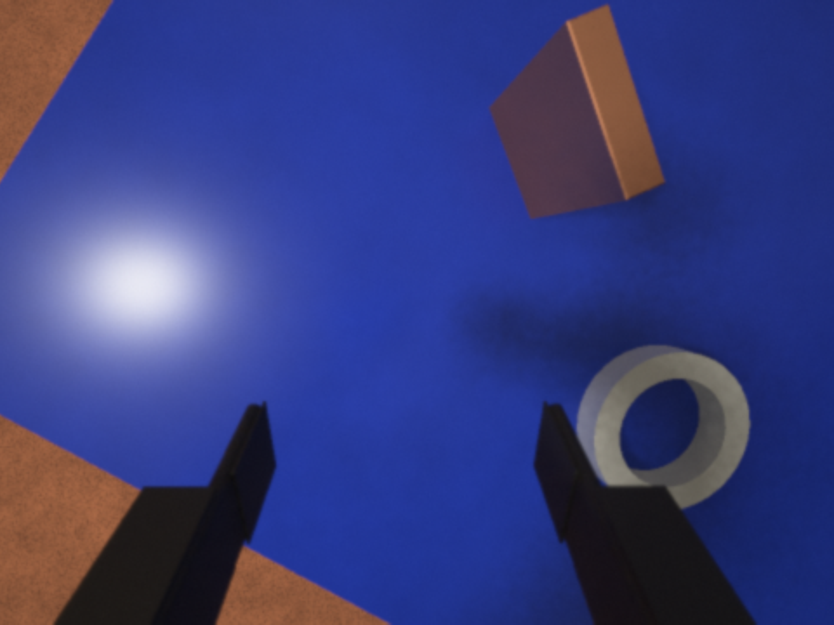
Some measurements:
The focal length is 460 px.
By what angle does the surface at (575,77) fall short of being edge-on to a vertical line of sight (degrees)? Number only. 1
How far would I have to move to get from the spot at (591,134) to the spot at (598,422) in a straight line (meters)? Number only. 0.19
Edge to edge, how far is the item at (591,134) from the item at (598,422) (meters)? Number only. 0.11
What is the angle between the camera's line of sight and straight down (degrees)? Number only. 10
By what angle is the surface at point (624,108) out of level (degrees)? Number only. 0
